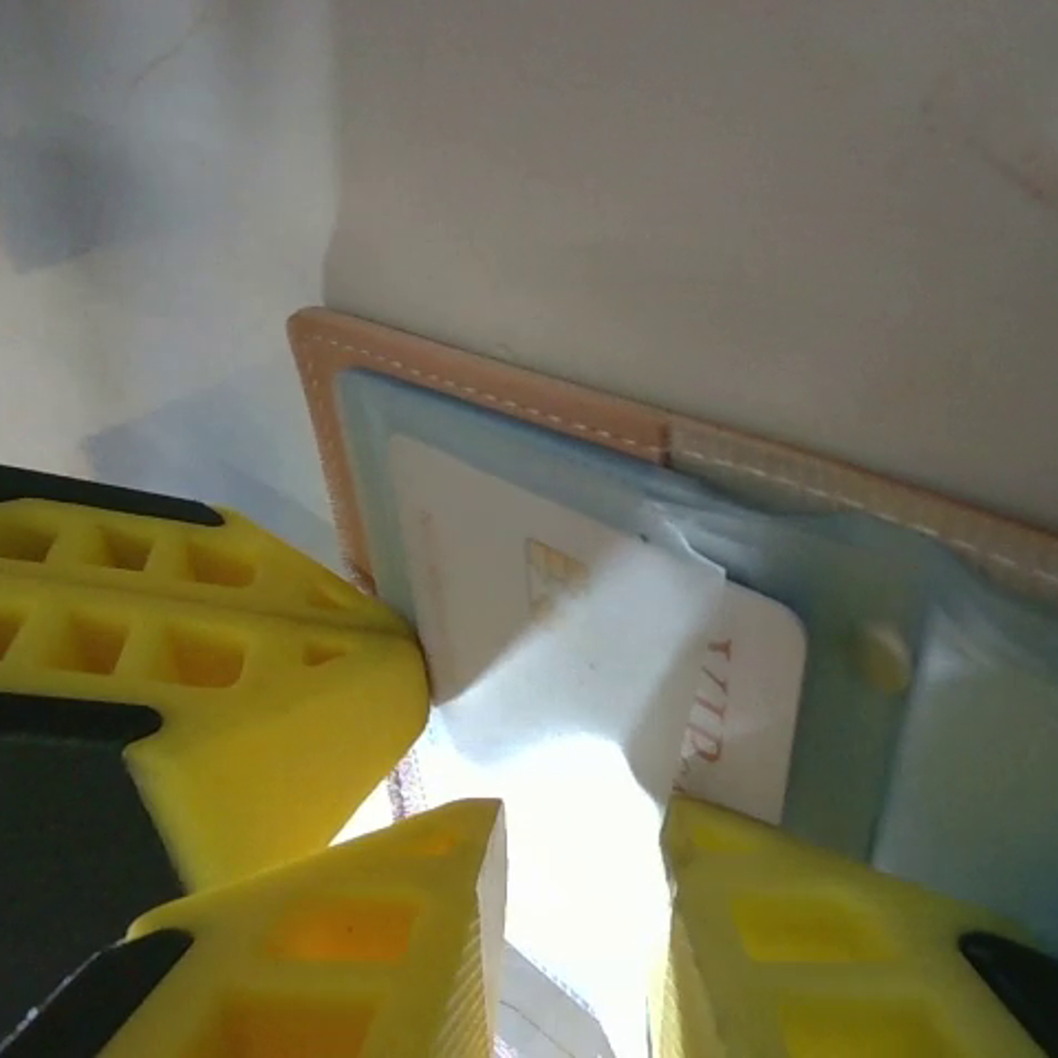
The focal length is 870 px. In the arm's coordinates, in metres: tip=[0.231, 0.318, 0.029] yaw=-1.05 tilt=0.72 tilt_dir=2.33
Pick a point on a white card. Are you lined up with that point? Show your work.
White card: at (589, 662)
Spot straight below the gripper: (613, 799)
Error right in the image: about -0.005 m
Error up in the image: about 0.017 m
Image right, in the arm's axes = (cos(yaw), sin(yaw)) = (cos(-1.05), sin(-1.05)) = (0.498, -0.867)
Image up, in the arm's axes = (-sin(yaw), cos(yaw)) = (0.867, 0.498)
Move = error right * image right + error up * image up = -0.005 * (0.498, -0.867) + 0.017 * (0.867, 0.498) = (0.012, 0.013) m
New position = tip + move = (0.231, 0.318) + (0.012, 0.013) = (0.243, 0.331) m
Length of the move = sqrt(0.012^2 + 0.013^2) = 0.018 m
Lined up (within 0.02 m)? 0.018 < 0.02, so yes
